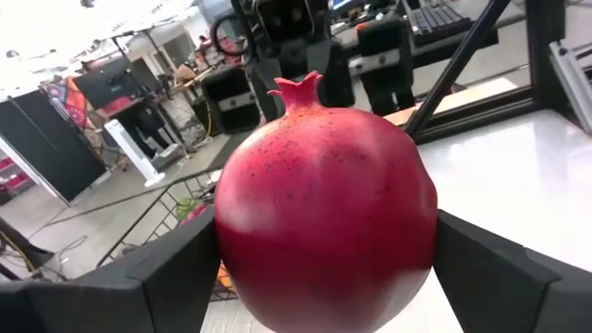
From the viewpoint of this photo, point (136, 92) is 363.0 cm away.
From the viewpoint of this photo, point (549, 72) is 45.0 cm away.
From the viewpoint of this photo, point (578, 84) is 41.3 cm away.
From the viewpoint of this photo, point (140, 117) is 383.4 cm away.
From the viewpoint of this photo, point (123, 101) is 355.2 cm away.
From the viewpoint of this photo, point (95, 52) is 421.1 cm away.
